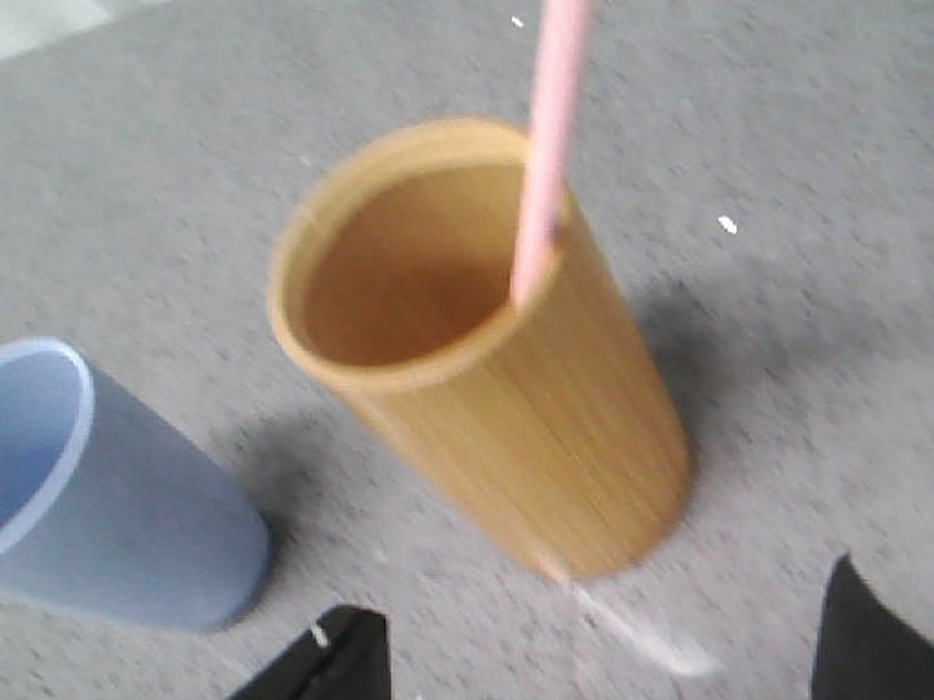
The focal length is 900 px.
measured distance the bamboo holder at (479, 342) to the chopstick at (551, 136)	0.047 metres
the bamboo holder major axis length	0.150 metres
the bamboo holder_width	0.071 metres
